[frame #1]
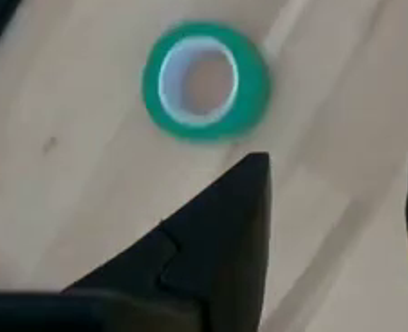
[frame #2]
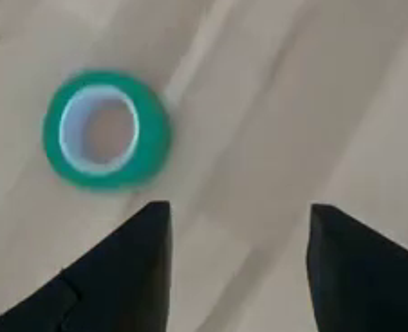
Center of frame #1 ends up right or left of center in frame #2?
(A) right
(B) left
(B)
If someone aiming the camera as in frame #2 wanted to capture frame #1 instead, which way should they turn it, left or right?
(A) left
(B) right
(A)
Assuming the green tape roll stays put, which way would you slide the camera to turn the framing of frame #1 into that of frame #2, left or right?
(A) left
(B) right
(B)
